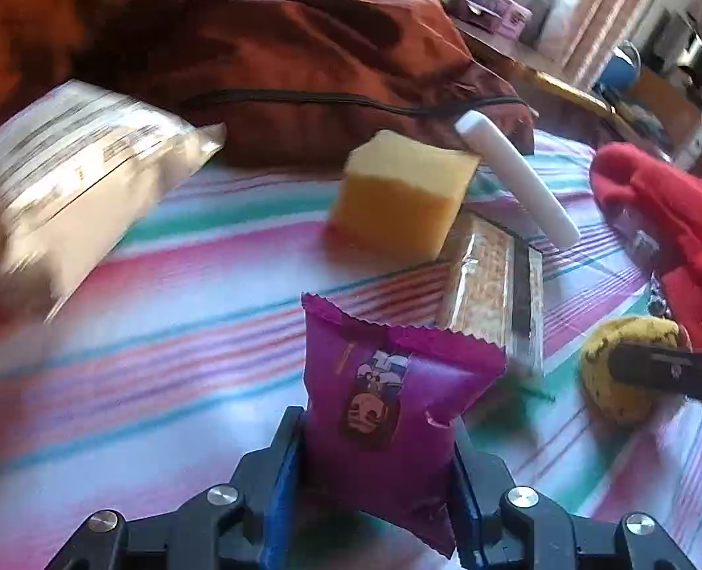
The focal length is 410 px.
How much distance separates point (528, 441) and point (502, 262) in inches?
3.37

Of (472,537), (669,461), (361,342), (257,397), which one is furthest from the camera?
(669,461)

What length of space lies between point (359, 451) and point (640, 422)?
0.163 metres

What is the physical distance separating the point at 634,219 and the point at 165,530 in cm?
39.8

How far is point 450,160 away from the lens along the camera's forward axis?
193mm

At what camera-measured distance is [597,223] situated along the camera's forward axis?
0.319 m

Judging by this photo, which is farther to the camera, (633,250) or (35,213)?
(633,250)

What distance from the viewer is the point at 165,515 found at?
7.2 cm

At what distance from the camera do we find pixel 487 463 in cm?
8.5

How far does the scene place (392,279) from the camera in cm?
18.2

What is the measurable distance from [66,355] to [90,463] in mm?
38

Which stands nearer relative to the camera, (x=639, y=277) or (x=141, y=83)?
(x=141, y=83)

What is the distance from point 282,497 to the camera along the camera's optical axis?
0.078 meters

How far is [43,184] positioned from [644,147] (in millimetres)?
1740

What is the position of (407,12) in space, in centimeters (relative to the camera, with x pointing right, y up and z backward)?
(3.5, 18.7, -23.0)

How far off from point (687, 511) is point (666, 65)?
236.0cm

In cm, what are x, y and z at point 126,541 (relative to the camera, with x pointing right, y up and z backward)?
(-4.6, -5.1, -6.1)

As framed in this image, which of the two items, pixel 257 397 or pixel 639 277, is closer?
pixel 257 397

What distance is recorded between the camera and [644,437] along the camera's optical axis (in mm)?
164

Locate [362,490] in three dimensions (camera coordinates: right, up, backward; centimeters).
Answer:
(0.2, -5.0, -9.0)

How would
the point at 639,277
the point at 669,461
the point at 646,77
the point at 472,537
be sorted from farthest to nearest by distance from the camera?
the point at 646,77 > the point at 639,277 > the point at 669,461 > the point at 472,537

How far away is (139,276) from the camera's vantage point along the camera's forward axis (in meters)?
0.140

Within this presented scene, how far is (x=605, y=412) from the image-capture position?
0.165 metres
